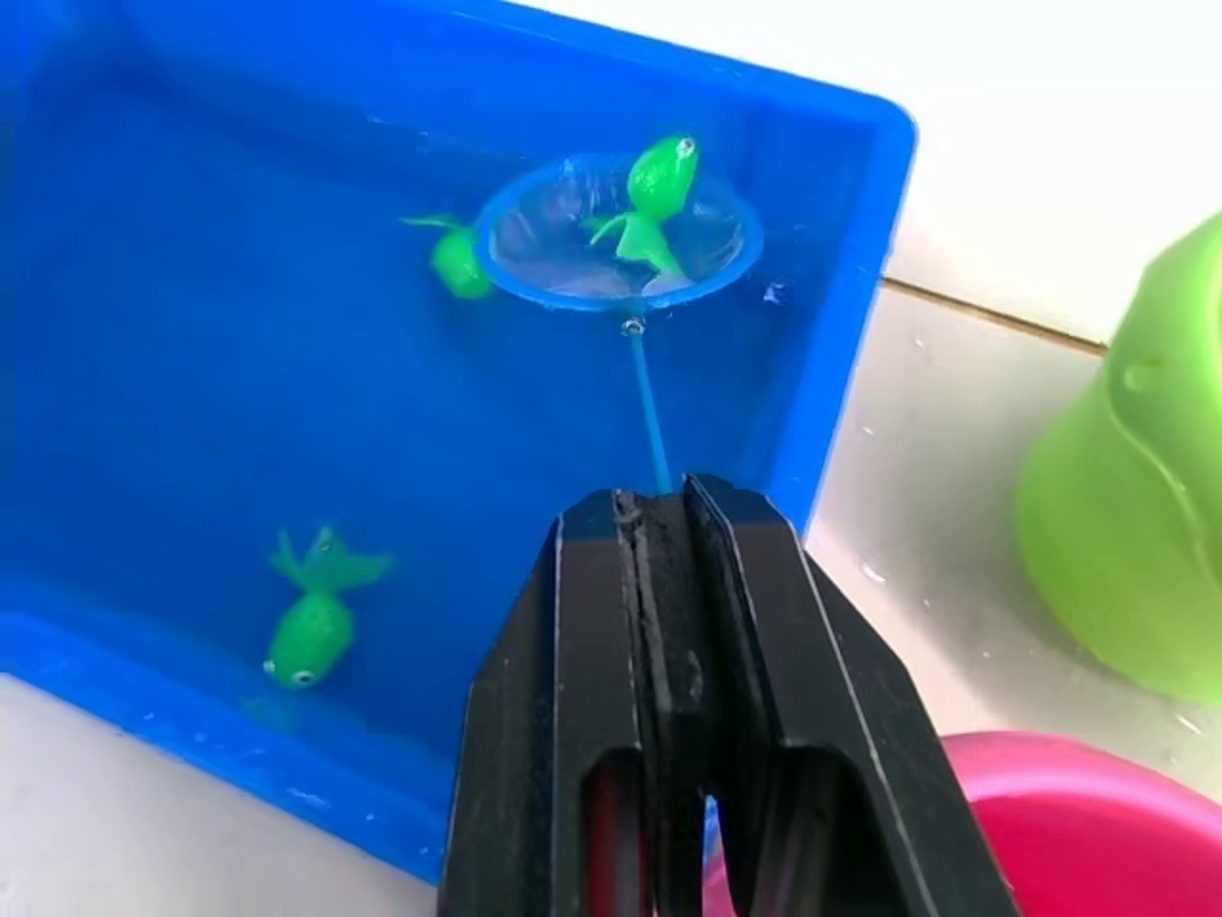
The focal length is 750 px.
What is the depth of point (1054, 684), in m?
0.193
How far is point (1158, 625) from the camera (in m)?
0.155
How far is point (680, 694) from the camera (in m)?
0.062
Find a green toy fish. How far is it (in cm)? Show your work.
Pixel: (316, 631)
Edge pixels: (274, 677), (339, 539)
Apparent size = √((339 − 274)² + (677 − 539)²) = 153 px
Actual size ≈ 3.5 cm
Depth = focal length × actual size / apparent size = 750 × 3.5 / 153 = 17.2 cm
